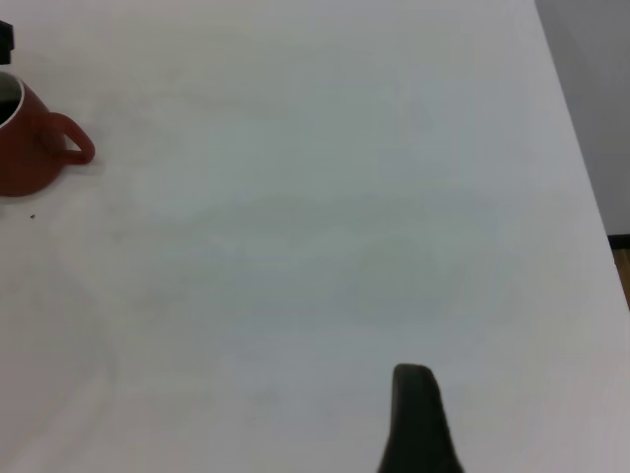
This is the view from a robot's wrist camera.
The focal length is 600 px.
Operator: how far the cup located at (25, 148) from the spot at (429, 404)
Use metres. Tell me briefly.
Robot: Just about 0.51m.
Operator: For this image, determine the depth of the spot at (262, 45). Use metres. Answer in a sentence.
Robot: It's roughly 0.66m from the lens.
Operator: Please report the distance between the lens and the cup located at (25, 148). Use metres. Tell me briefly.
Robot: Somewhere near 0.52m.
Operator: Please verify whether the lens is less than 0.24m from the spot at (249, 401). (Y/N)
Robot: N
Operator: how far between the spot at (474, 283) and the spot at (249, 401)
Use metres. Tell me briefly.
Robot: 0.22m or so.
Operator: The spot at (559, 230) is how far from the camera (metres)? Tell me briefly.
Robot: About 0.55m.
